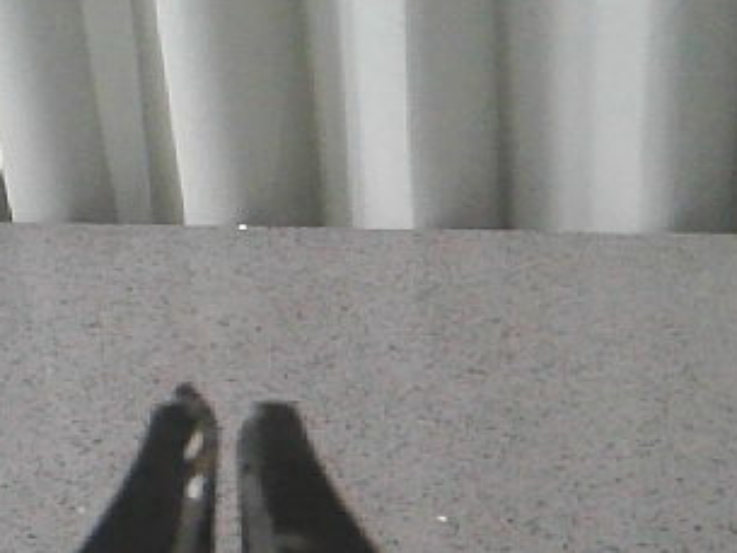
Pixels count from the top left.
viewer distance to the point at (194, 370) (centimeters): 60.7
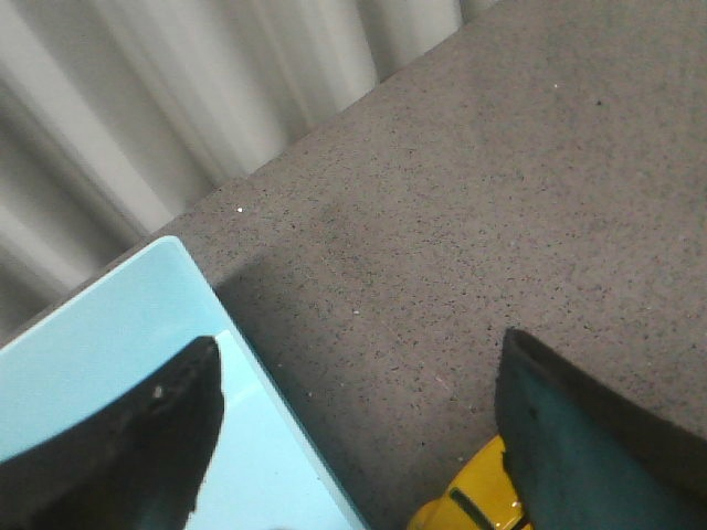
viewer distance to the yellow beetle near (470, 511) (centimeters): 26.4
